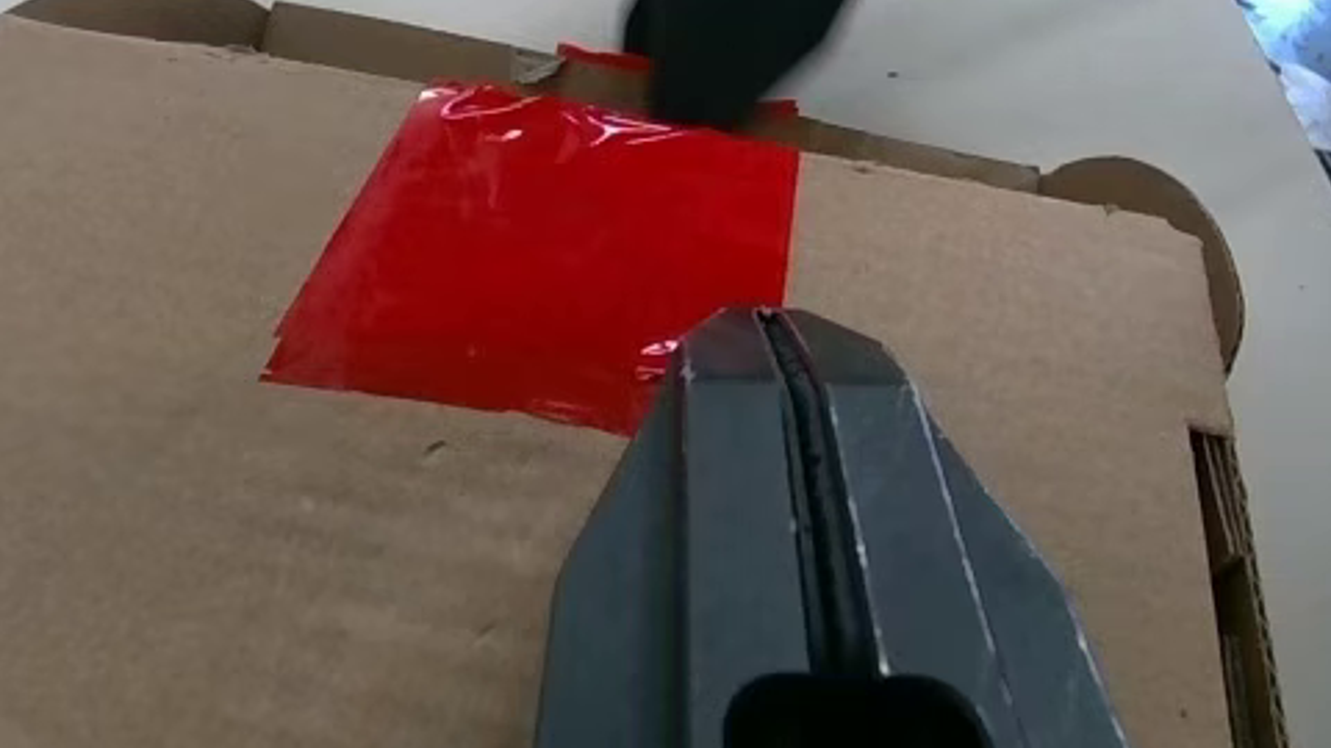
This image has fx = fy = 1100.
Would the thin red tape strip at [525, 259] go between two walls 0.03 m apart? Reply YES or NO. NO
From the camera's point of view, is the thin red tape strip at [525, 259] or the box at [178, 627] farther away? the thin red tape strip
